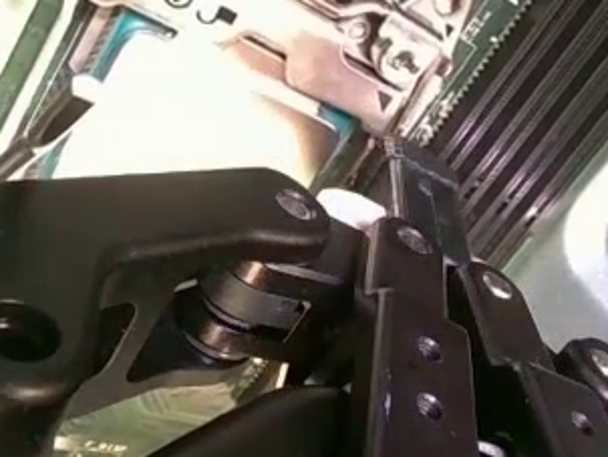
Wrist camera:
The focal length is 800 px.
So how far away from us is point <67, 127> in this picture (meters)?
The depth is 0.130 meters.
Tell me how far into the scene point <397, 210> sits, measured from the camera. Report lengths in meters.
The camera is 0.130 meters from point <397, 210>.
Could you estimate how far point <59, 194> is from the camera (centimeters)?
Estimated at 9.1 centimeters.
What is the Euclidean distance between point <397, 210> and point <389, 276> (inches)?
Roughly 1.0 inches.
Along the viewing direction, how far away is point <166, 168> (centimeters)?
Somewhere near 13.8 centimeters.
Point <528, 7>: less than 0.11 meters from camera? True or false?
False
